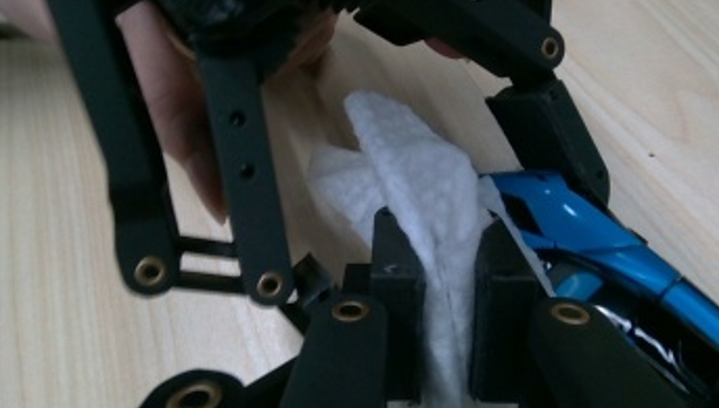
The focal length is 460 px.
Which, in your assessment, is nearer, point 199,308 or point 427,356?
point 427,356

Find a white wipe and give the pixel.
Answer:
(421, 193)

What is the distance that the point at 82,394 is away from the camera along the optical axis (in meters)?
0.140

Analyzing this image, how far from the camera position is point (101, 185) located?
0.177m

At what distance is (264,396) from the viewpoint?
0.061m

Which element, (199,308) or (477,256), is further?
(199,308)

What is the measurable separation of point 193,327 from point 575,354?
0.118 meters

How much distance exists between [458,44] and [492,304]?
0.068 meters

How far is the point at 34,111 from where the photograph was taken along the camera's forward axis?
0.663 feet

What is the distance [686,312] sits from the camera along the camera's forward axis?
0.097m

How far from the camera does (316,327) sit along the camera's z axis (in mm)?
67

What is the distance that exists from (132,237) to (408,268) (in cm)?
5.0

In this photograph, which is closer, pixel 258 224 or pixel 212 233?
pixel 258 224

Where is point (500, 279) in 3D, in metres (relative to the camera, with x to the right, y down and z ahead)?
(0.023, 0.012, 0.072)

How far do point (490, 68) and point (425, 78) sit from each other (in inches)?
2.30

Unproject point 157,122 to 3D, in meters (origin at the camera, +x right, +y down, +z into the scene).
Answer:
(-0.045, -0.018, 0.105)

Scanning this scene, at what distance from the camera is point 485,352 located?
0.248ft

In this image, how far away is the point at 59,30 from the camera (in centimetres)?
7.5
